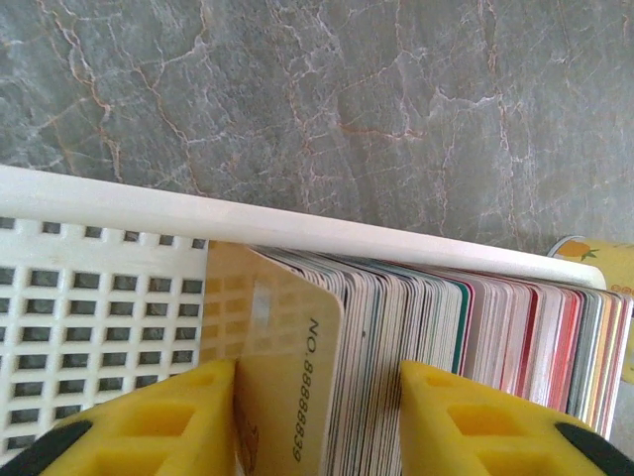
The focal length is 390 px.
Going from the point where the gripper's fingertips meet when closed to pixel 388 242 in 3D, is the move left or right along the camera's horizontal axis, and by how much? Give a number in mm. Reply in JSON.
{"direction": "right", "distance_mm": 19}

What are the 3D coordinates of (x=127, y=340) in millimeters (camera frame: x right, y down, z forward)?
(-56, 31, 112)

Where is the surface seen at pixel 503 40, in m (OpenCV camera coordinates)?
(0.087, -0.092, 0.182)

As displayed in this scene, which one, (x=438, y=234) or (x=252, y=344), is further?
(x=438, y=234)

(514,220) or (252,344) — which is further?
(514,220)

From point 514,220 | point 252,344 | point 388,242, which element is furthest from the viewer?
point 514,220

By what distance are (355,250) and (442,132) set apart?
3.71 inches

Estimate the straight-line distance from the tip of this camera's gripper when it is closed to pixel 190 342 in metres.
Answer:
0.05

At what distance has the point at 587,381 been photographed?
146 mm

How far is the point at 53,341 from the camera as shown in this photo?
103 mm

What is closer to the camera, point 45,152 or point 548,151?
point 45,152

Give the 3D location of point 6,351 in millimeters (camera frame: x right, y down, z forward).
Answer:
(-80, 30, 98)

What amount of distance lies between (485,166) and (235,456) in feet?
0.54

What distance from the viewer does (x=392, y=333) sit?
9.0cm

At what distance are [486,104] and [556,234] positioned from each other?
0.317 ft

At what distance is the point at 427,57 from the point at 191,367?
0.486 ft

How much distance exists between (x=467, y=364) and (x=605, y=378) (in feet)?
0.30

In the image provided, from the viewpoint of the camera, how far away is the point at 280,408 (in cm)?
7.2

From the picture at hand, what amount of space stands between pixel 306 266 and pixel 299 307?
14mm

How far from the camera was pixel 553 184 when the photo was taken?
218 mm

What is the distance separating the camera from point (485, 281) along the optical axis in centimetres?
11.4

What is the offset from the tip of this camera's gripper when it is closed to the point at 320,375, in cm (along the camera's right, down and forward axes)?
(0.0, -1.2, -3.0)

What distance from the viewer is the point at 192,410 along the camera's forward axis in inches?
2.74

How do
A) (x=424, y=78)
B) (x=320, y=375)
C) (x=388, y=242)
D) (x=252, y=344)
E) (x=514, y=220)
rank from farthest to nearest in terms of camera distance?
(x=514, y=220) → (x=424, y=78) → (x=388, y=242) → (x=252, y=344) → (x=320, y=375)

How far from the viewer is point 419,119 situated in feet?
0.53

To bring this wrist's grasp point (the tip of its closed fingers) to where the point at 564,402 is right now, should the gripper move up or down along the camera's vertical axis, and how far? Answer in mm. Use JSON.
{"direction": "down", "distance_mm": 25}

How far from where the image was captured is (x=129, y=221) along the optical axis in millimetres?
75
